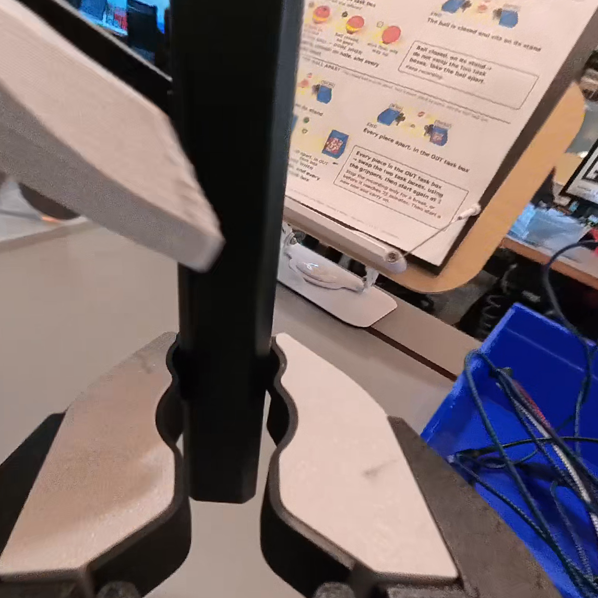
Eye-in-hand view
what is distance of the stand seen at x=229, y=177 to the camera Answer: That's 8.8 centimeters.
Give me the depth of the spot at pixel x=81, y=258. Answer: It's about 42.2 centimeters away.
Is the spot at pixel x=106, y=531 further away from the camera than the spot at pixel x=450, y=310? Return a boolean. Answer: False
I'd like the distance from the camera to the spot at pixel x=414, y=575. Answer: Looks like 6.1 centimeters.
